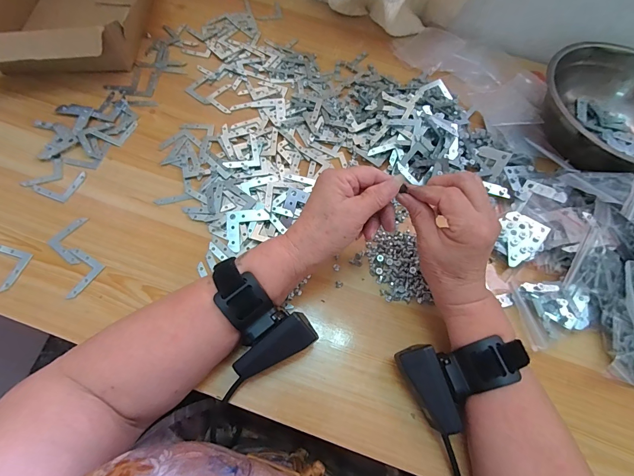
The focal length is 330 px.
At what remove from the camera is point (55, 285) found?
0.325 metres

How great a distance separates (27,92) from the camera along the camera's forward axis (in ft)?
1.478

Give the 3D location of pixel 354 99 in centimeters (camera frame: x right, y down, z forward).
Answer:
(5.2, -19.3, 46.2)

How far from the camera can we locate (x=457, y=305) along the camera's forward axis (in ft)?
0.909

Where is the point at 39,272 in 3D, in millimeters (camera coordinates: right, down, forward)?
(-278, 35, 332)

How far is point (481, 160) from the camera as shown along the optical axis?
0.426 meters

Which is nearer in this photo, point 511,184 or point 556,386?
point 556,386

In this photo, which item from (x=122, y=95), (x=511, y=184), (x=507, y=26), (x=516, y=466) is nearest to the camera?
(x=516, y=466)

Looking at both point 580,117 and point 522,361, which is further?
point 580,117

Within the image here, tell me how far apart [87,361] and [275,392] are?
0.151 meters

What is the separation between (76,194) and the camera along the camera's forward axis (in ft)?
1.229

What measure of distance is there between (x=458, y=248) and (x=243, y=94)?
14.04 inches

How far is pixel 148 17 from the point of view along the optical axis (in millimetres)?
533

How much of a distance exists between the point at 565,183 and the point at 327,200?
302mm

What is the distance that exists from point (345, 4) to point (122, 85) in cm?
35.6

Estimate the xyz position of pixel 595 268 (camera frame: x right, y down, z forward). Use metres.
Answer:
(0.279, 0.031, 0.332)

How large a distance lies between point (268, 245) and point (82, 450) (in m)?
0.176

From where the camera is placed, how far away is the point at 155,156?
0.404 m

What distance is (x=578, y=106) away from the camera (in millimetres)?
496

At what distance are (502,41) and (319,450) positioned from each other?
25.86 inches

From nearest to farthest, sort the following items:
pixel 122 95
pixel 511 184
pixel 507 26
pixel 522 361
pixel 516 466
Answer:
1. pixel 516 466
2. pixel 522 361
3. pixel 511 184
4. pixel 122 95
5. pixel 507 26

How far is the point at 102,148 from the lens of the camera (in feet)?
1.329

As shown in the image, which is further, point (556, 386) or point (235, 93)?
point (235, 93)
